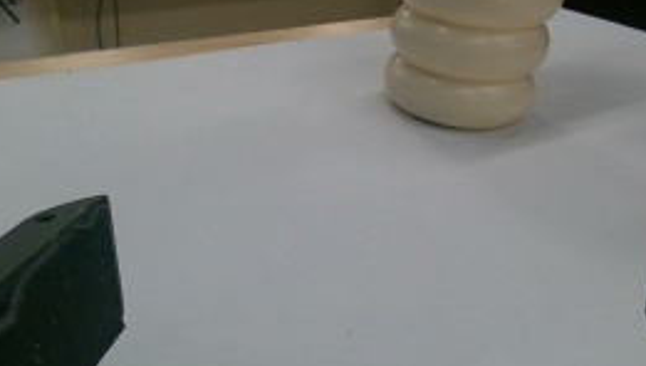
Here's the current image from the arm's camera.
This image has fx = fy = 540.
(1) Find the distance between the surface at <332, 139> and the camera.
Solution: About 33.5 cm from the camera.
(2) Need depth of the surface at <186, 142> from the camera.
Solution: About 31.9 cm.
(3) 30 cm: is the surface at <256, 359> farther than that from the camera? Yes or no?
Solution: No
